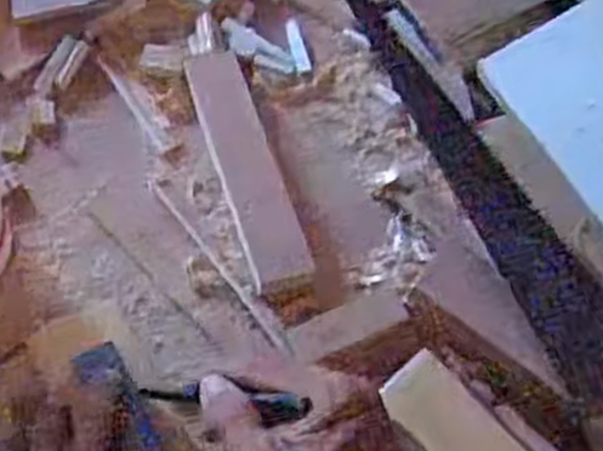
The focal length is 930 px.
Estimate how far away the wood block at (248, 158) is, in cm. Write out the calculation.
Endpoints: (205, 52), (289, 289)
Physical size ≈ 16.1 cm
Size in pixels = √((289 - 205)² + (289 - 52)²) = 251 px
Distance = focal length × physical size / size in pixels = 930 × 16.1 / 251 = 59.7 cm
